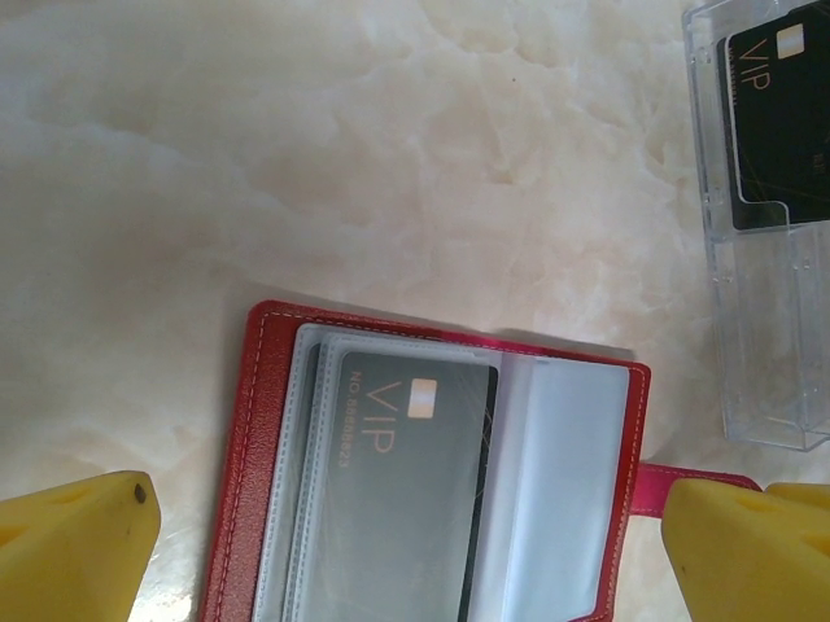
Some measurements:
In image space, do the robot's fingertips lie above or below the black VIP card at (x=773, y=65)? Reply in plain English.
The robot's fingertips appear below the black VIP card at (x=773, y=65) in the shot.
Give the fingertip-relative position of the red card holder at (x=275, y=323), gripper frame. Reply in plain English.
From the current fingertip position, the red card holder at (x=275, y=323) is reached by moving 3.4 centimetres left, 1.3 centimetres up and 4.7 centimetres forward.
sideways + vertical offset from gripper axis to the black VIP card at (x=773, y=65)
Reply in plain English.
Centering the claw on the black VIP card at (x=773, y=65) means moving it 15.2 centimetres right and 7.3 centimetres up.
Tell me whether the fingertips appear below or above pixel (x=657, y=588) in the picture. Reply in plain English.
In the picture, the fingertips are above pixel (x=657, y=588).
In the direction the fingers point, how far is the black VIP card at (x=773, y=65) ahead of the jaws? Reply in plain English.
Looking down the gripper's axis, the fingertips are behind the black VIP card at (x=773, y=65) by 16.8 centimetres.
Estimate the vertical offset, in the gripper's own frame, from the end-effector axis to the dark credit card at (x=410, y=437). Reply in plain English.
In the tool frame, the vertical correction needed to align with the dark credit card at (x=410, y=437) is 2.3 centimetres down.
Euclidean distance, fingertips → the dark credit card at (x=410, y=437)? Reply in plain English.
Measured from the fingertips, the dark credit card at (x=410, y=437) is 5.1 centimetres away.
